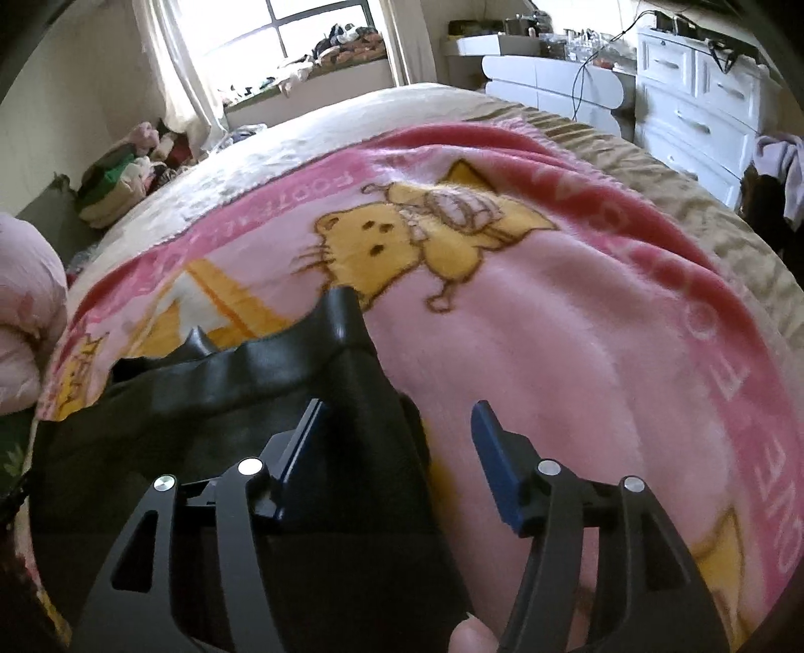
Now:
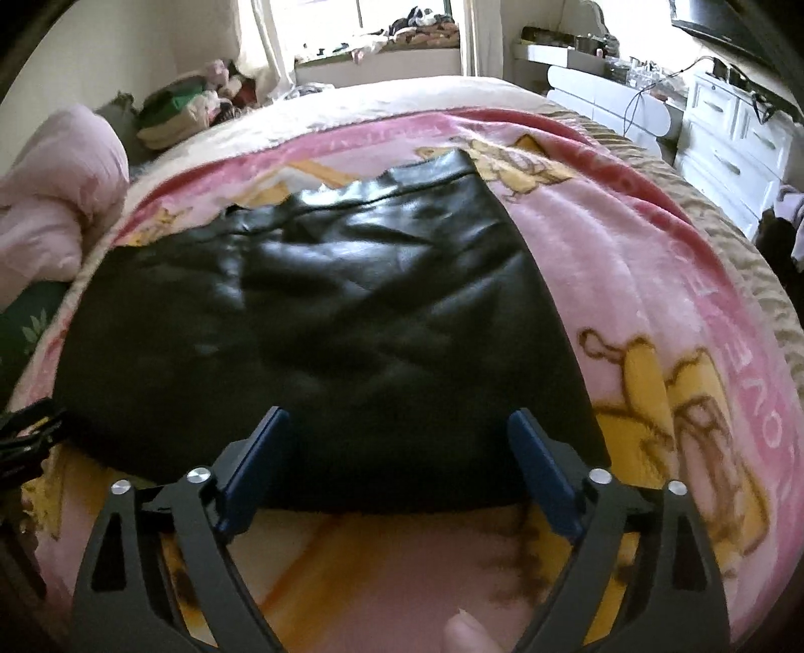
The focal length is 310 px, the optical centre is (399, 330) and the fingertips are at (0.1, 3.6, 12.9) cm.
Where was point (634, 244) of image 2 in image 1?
[639, 348]
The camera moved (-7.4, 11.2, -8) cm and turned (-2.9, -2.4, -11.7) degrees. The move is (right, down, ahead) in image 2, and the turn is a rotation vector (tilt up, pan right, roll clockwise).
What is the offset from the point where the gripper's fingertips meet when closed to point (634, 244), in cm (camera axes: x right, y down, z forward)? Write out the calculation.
In image 1: (639, 348)
Lens distortion: too large to triangulate
Depth ~ 21.6 cm
Right of the camera ~ 21.6 cm
Down from the camera ~ -8.0 cm
From the fingertips = (right, down, depth) - fingertips = (21.6, -8.0, 21.6) - (0.1, 3.6, 12.9) = (21.5, -11.6, 8.7) cm
Would closing now pinch that exact spot? no
